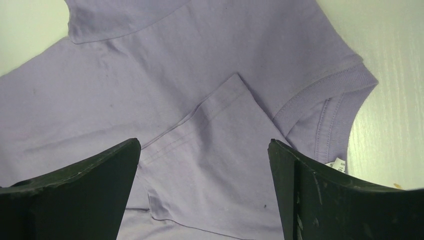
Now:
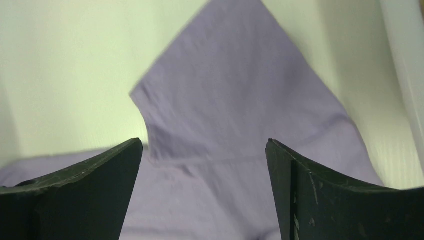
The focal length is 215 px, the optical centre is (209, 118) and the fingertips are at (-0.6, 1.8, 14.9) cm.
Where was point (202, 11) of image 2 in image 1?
out of view
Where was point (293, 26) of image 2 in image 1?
out of view
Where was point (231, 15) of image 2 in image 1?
out of view
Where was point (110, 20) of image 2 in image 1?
out of view
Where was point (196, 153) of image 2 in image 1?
[118, 24]
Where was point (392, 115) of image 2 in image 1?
out of view
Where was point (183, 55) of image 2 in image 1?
out of view
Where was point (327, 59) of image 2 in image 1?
out of view
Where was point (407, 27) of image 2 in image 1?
out of view
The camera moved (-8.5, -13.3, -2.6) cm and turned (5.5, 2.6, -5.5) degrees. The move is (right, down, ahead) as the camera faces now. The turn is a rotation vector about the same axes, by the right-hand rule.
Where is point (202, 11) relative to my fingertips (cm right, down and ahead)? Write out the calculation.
Same point in image 1: out of view, so can't triangulate
Depth by eye ≈ 23.4 cm
Right of the camera ≈ -0.8 cm
Down from the camera ≈ -11.8 cm
From the fingertips = (right, down, depth) - fingertips = (-0.8, -11.8, 23.4) - (-0.6, 1.8, 14.9) = (-0.2, -13.6, 8.5) cm
Between the fingers? no
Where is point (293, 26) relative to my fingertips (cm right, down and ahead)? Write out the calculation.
Same point in image 1: out of view, so can't triangulate
Depth by eye ≈ 20.9 cm
Right of the camera ≈ 8.2 cm
Down from the camera ≈ -9.1 cm
From the fingertips = (right, down, depth) - fingertips = (8.2, -9.1, 20.9) - (-0.6, 1.8, 14.9) = (8.8, -10.9, 6.0) cm
Between the fingers? no
